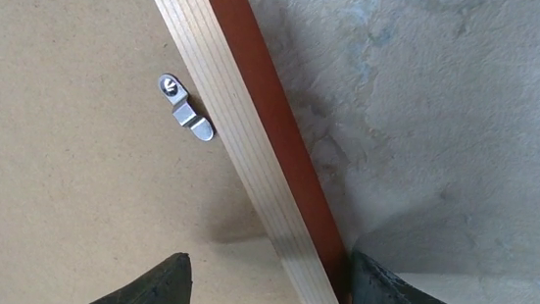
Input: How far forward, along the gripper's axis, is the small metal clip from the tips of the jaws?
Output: roughly 3.2 centimetres
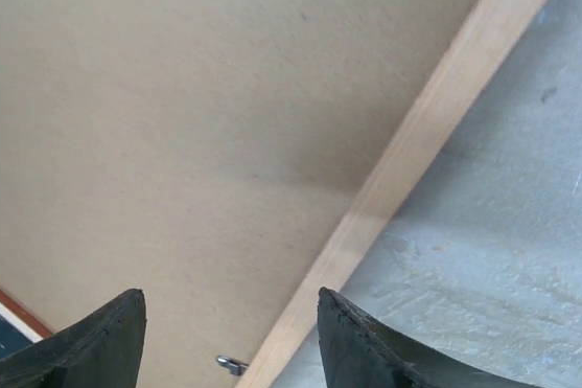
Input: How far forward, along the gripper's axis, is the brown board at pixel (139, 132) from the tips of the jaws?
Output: roughly 10.2 centimetres
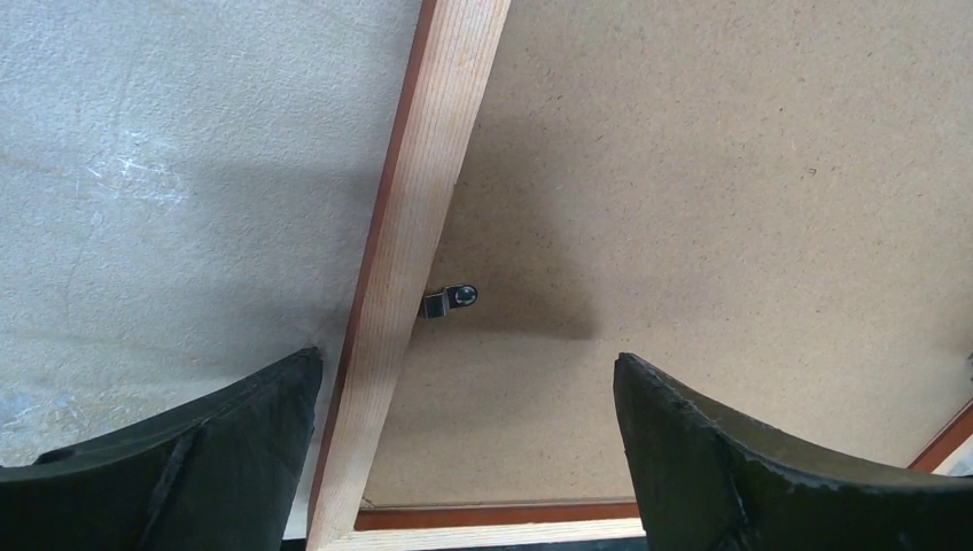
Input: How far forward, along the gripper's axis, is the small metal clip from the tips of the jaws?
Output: roughly 1.4 centimetres
